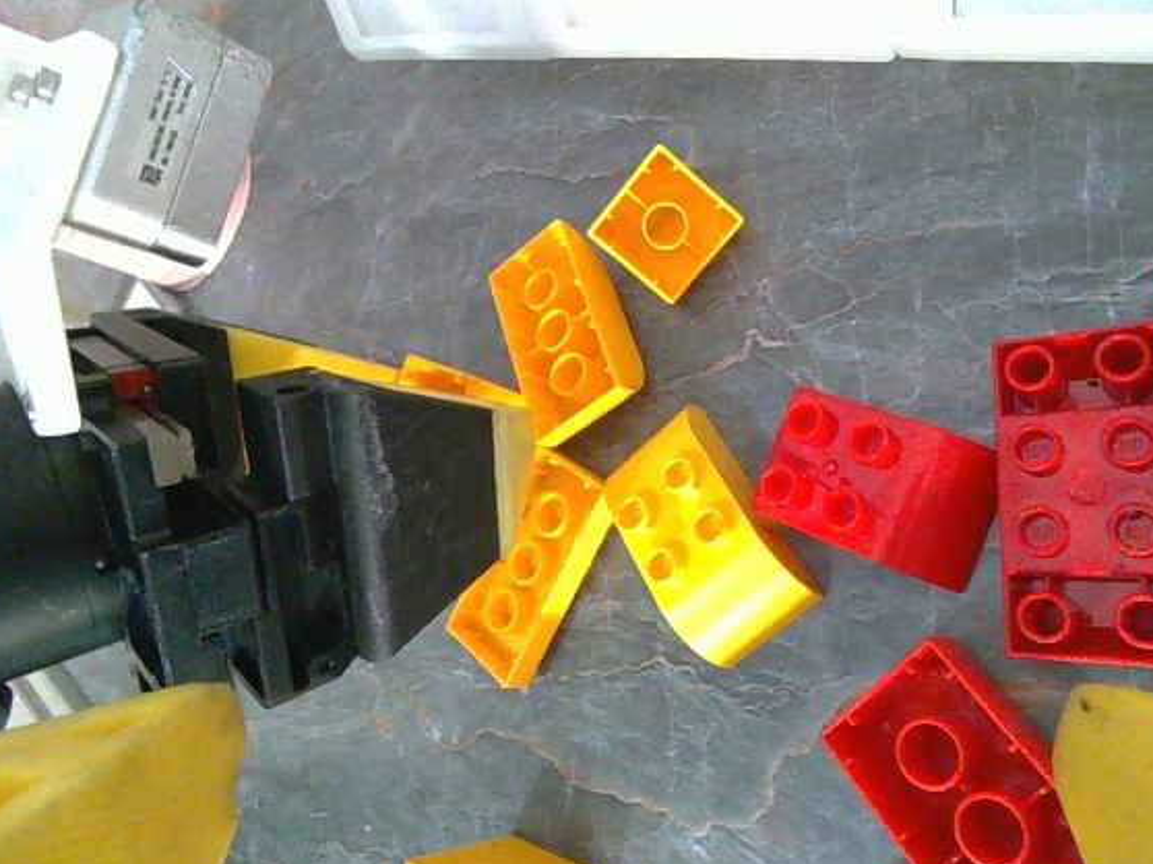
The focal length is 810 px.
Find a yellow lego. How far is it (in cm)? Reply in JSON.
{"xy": [730, 583], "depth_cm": 19.0}
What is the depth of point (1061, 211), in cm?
18.5
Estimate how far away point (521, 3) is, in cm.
25.1
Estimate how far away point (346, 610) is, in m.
0.168
